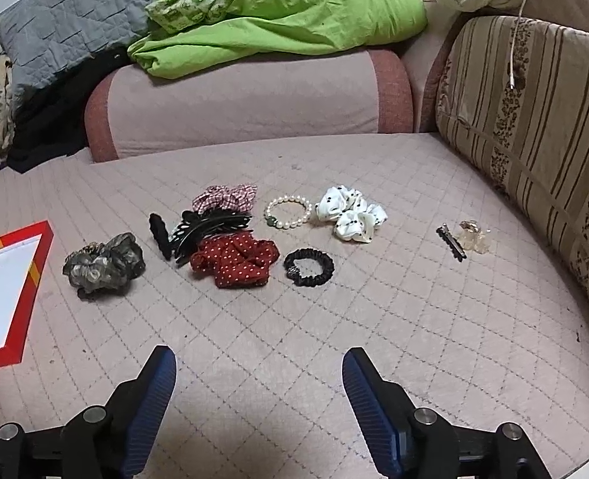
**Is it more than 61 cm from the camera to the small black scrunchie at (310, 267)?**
Nope.

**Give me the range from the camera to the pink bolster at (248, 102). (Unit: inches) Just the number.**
25.5

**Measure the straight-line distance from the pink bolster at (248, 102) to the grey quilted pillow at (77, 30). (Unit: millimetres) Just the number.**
554

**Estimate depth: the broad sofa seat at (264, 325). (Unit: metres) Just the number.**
0.296

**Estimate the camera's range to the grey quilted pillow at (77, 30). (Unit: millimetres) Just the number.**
573

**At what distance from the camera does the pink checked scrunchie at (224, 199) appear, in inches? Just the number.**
15.4

